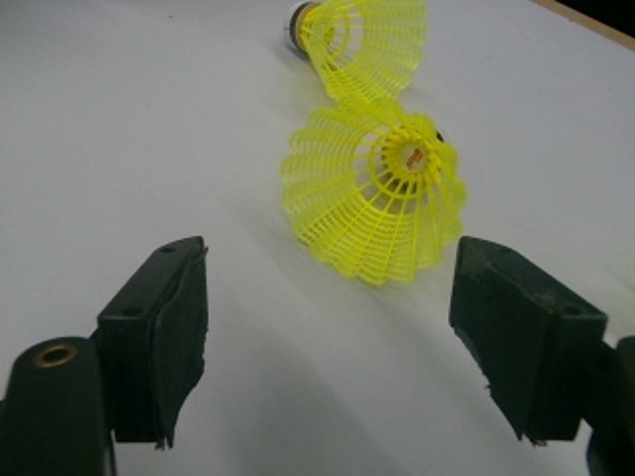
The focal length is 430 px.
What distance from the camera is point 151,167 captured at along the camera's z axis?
0.581 ft

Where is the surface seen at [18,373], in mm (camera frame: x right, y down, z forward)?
(-42, 19, 58)

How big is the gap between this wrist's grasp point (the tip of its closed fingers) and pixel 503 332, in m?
0.045

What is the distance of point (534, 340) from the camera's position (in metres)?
0.074

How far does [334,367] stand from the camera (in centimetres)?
13.7

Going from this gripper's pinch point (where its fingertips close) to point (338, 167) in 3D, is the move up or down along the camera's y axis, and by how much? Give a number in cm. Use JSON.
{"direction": "up", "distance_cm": 3.3}

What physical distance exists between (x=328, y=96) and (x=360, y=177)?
0.076m

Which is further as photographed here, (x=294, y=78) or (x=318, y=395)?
(x=294, y=78)

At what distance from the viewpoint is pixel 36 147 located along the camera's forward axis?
17.2cm

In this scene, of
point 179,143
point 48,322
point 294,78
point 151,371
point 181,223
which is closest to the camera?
point 151,371

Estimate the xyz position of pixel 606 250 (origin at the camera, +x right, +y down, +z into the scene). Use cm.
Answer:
(12.6, 0.6, 19.5)

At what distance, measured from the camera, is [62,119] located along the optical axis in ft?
0.610

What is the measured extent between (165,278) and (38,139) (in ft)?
0.470

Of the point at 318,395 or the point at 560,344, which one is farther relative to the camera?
the point at 318,395

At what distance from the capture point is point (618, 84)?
30.5cm

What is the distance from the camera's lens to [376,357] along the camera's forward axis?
0.141 metres

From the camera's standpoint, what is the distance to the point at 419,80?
26.0cm

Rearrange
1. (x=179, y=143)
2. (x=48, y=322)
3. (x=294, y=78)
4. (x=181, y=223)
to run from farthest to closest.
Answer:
(x=294, y=78)
(x=179, y=143)
(x=181, y=223)
(x=48, y=322)

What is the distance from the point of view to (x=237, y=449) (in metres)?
0.116

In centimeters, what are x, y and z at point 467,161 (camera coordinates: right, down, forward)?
(7.4, -3.8, 21.8)

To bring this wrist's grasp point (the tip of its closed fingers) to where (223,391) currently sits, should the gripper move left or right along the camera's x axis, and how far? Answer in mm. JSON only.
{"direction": "left", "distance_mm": 31}

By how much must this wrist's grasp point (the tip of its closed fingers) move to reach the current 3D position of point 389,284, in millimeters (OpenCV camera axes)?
(24, 11, 48)

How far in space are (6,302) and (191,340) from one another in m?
0.087

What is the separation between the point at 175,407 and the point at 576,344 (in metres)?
0.067

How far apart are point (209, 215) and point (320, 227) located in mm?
43

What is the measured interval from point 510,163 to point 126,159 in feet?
0.605

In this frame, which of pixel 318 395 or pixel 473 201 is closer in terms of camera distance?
pixel 318 395
